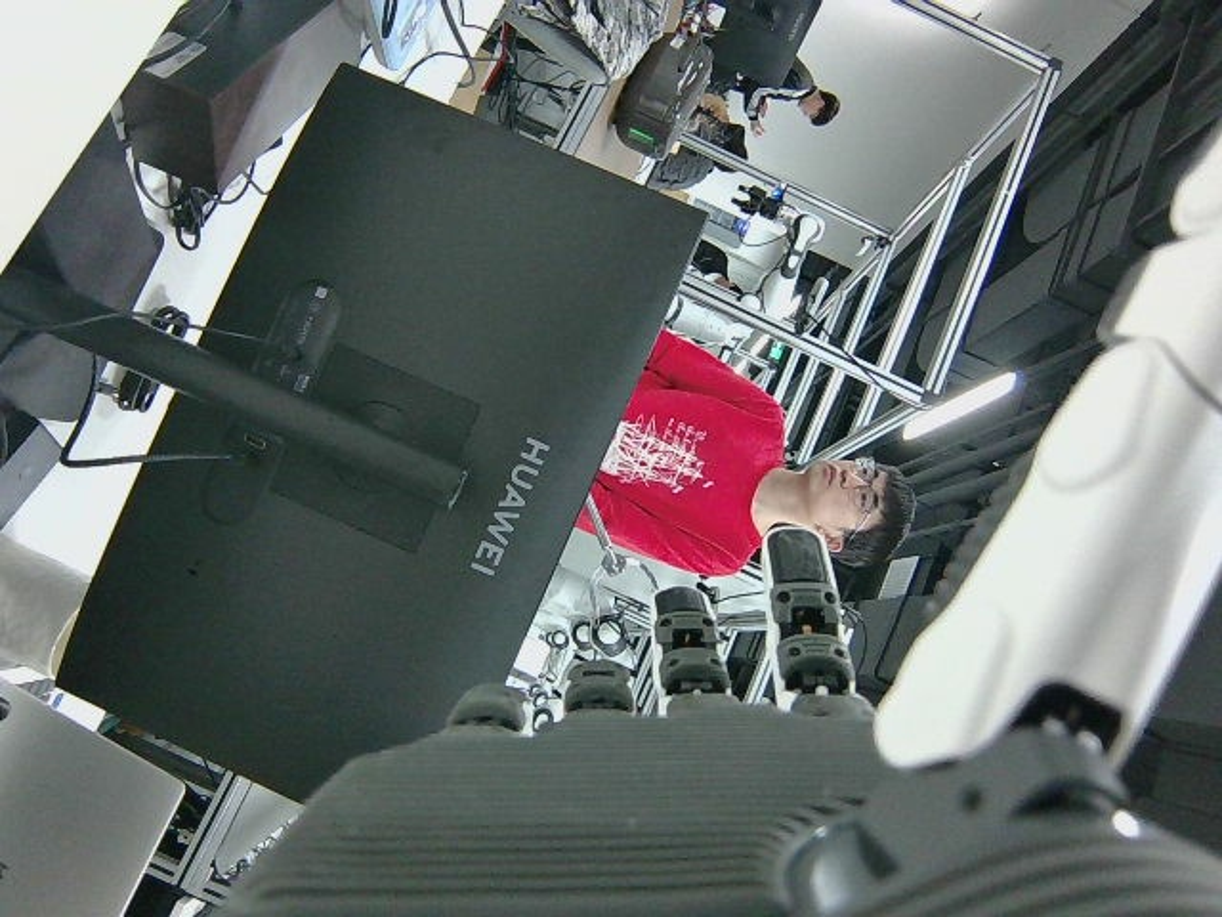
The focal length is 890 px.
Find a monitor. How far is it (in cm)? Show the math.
Pixel: (302, 629)
Endpoints: (234, 770), (519, 138)
Apparent span = √((519 − 234)² + (770 − 138)²) = 693 px
Physical span ≈ 52.0 cm
Distance = focal length × physical span ÷ apparent span = 890 × 52.0 ÷ 693 = 66.8 cm
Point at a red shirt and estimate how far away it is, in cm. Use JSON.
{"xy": [697, 440], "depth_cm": 185.7}
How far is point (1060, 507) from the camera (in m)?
0.09
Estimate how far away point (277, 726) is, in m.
0.65
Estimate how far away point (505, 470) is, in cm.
65.4
